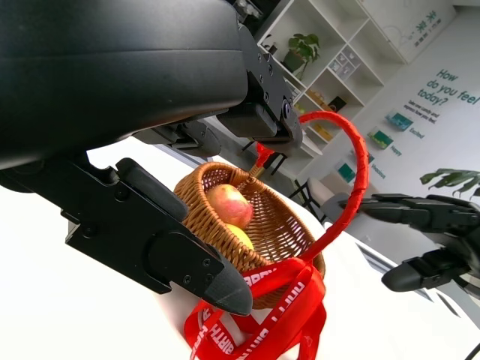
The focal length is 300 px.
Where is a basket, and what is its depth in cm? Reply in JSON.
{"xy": [279, 236], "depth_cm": 41.4}
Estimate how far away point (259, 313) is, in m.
0.334
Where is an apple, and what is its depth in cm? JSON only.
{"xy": [232, 208], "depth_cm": 32.5}
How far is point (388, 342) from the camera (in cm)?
48.9
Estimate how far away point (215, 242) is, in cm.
25.1
